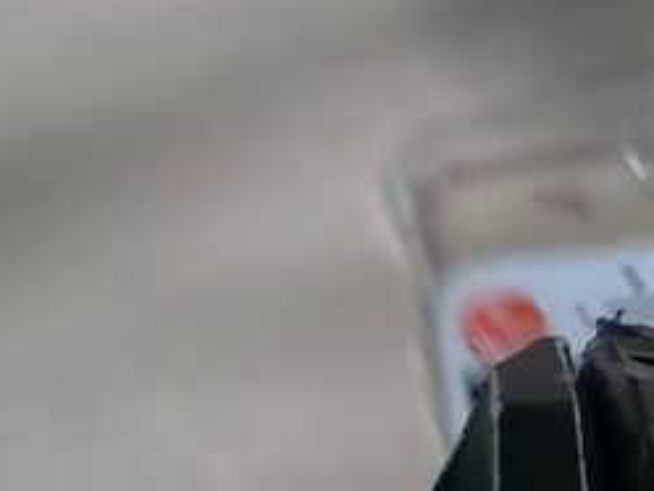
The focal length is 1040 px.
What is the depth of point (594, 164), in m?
0.167
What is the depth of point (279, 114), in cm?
16.7
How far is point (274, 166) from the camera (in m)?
0.163
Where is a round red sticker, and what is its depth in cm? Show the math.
Position in the image: (500, 324)
Edge pixels: (463, 339), (533, 304)
Span in the image = √((533 − 463)² + (339 − 304)²) = 78 px
True span ≈ 1.2 cm
Distance from the camera = focal length × true span ÷ span in the image = 1040 × 1.2 ÷ 78 = 16.0 cm
